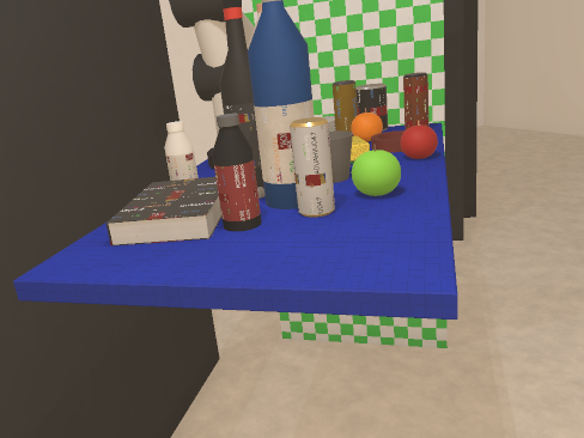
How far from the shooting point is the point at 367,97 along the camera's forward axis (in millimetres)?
1270

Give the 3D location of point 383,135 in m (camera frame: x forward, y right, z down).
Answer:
(1.147, 0.197, -0.179)

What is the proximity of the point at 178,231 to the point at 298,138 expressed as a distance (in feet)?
0.68

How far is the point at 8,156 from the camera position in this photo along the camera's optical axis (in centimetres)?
87.8

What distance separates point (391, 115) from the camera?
1.50m

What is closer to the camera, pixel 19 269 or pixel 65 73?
pixel 19 269

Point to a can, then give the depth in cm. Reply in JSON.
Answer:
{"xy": [415, 99], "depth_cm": 118.3}

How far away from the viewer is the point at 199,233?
711 mm

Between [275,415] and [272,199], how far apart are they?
0.89 metres

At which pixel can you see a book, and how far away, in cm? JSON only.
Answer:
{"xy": [168, 213], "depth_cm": 72.2}

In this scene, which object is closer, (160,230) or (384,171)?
(160,230)

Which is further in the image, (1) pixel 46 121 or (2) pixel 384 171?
(1) pixel 46 121

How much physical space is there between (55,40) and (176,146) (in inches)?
14.20

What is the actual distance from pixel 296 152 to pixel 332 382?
3.446 ft

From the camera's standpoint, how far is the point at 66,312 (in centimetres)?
101.7

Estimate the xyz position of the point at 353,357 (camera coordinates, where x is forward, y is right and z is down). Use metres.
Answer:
(1.706, 0.197, 0.443)

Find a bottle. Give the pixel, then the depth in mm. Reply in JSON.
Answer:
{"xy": [236, 176], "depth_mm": 700}

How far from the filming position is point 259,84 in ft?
2.46

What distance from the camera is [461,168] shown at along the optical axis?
7.853 ft

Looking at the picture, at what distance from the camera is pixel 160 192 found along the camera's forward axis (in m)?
0.84
